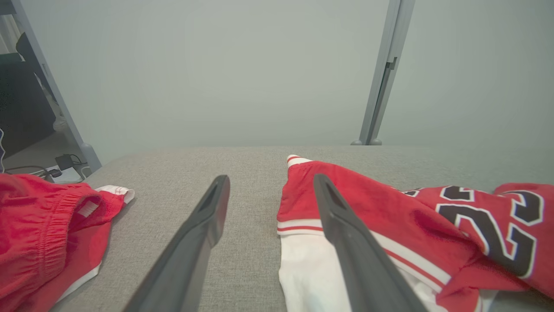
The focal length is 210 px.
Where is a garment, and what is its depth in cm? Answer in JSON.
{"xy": [56, 216], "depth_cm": 17.9}
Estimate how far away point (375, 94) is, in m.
0.660
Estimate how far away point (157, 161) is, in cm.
38.9
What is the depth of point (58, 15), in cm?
51.5
